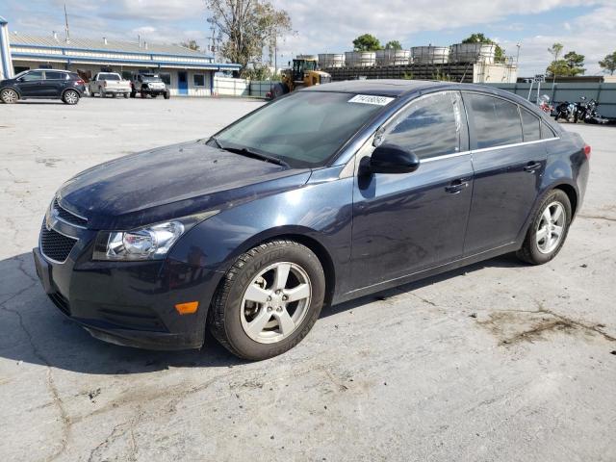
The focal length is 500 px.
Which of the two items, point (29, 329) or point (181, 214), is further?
point (29, 329)

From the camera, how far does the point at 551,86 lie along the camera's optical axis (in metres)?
29.5

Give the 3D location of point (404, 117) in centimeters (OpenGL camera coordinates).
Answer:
(69, 81, -358)

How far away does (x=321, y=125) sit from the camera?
3.68m

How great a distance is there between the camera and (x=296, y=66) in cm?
3866

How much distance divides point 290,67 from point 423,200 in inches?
1509

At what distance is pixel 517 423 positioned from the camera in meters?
2.58

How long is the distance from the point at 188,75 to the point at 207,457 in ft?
194

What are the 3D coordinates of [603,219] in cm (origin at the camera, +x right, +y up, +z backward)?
(383, 14, -651)

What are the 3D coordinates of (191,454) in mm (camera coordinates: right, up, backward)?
(-533, -1019, -2287)

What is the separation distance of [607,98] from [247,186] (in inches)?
1167

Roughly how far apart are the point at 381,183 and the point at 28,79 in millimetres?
26791

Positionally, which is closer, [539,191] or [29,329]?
[29,329]

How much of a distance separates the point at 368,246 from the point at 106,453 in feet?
6.28

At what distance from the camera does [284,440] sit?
2402mm

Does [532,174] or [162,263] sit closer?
[162,263]

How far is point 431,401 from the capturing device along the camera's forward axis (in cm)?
273

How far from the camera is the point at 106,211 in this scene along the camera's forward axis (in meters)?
2.77

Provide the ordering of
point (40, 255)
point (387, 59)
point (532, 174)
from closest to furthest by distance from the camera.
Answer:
point (40, 255), point (532, 174), point (387, 59)

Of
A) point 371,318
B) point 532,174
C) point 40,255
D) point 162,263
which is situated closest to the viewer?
point 162,263

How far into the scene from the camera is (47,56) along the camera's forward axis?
46.8 metres

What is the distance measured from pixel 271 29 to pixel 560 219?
71460mm

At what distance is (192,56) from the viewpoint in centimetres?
5631
